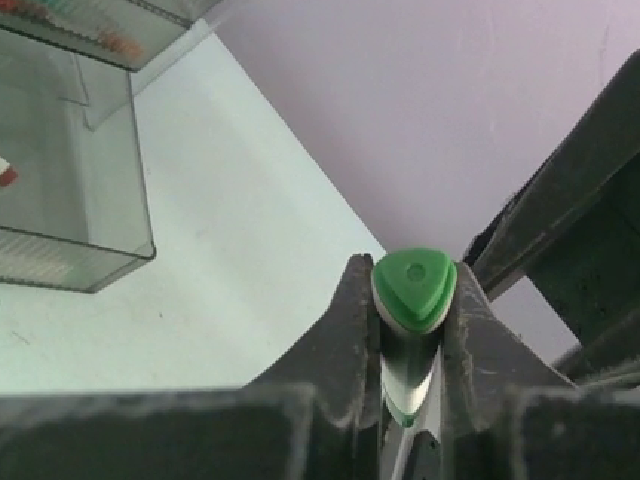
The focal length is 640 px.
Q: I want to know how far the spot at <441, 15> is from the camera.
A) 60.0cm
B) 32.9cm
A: A
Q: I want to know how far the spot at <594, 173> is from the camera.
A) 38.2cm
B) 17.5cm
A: B
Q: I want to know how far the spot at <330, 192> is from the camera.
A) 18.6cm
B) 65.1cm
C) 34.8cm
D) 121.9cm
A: B
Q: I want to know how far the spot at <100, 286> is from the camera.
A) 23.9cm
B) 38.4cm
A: B
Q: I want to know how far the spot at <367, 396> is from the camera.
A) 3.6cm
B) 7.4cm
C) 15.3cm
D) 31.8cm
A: B
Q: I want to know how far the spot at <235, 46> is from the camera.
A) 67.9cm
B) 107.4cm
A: A
